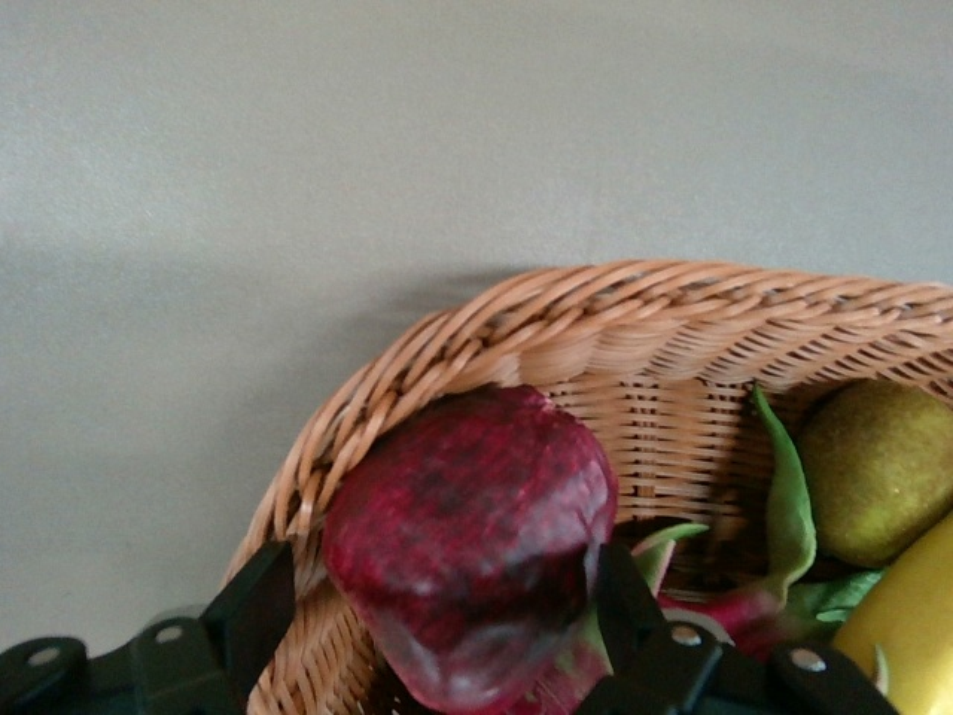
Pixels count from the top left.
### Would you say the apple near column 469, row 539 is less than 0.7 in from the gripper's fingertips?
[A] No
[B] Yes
[A] No

